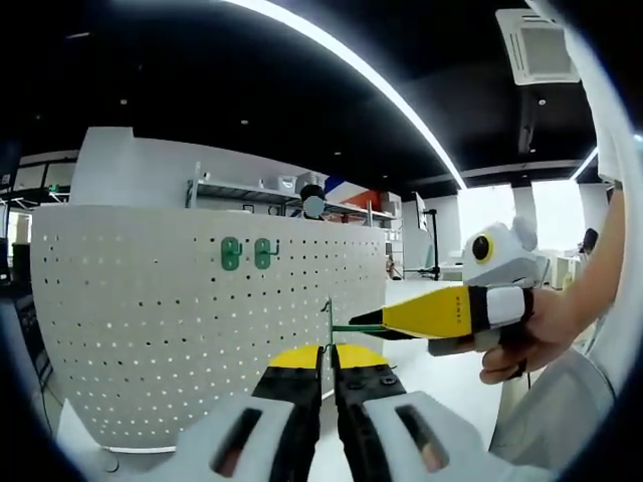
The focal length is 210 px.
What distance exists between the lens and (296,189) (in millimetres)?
2842

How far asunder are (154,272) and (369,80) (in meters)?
2.053

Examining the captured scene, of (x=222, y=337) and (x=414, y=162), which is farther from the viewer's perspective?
(x=414, y=162)

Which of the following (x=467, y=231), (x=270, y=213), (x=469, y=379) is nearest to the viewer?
(x=469, y=379)

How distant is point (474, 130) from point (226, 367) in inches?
160.20

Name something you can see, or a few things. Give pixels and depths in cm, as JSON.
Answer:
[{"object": "white pegboard", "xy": [152, 331], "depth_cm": 18.0}]

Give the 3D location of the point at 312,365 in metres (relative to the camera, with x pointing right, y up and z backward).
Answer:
(-0.005, -0.055, -0.086)

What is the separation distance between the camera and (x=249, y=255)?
28.6 centimetres

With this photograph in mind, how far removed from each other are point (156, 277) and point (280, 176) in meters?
2.641

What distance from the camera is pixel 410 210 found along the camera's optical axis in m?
5.235

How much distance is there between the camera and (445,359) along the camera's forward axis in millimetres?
463

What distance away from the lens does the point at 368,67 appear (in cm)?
127.4

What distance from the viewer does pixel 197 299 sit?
0.230 metres

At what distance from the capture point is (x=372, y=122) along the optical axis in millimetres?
2585

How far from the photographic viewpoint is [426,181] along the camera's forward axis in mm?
4497

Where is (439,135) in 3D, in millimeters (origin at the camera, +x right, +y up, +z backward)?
(1919, 1840, -2814)

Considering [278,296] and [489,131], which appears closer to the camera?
[278,296]

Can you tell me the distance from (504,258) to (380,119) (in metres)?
3.044
